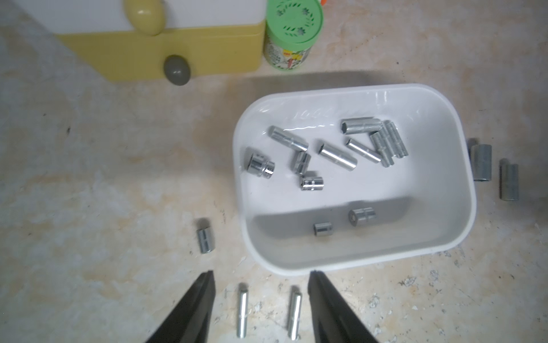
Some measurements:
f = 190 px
Operator: Given the gripper's current pointing direction, how far ahead of the fingertips is the slim socket at [330, 153]?
Options: 5.3 cm | 9.5 cm | 16.9 cm | 30.1 cm
Robot: 16.9 cm
Operator: Given the gripper's current pointing direction, how far ahead of the fingertips is the green-lidded jar?
Options: 42.7 cm | 20.6 cm
Robot: 20.6 cm
Operator: In this wrist-cam shot, is the slim socket at [330, 153] on the left or the right side of the fingers?
Options: left | right
Robot: right
Operator: For the next grasp on the green-lidded jar, shift left or shift right?
Options: right | left
Robot: right
